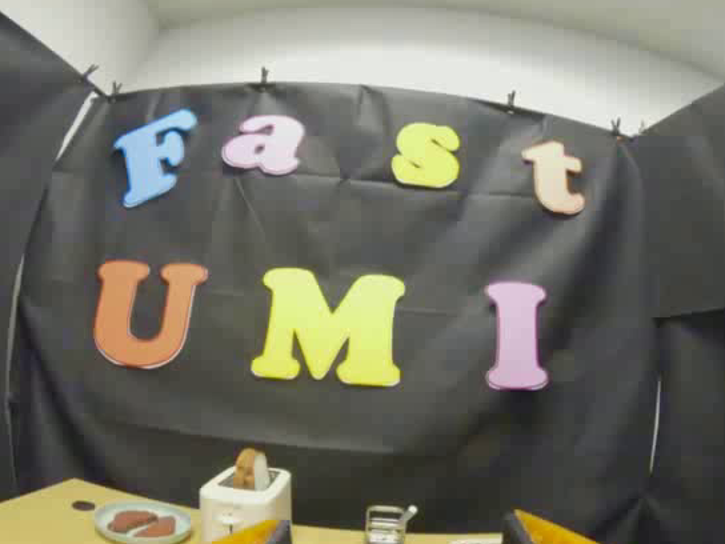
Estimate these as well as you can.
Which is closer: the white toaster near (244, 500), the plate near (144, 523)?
The white toaster.
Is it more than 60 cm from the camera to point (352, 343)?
Yep.
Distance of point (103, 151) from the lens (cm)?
132 cm.
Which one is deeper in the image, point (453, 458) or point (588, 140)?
Point (588, 140).
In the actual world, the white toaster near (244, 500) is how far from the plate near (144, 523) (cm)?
31 cm.
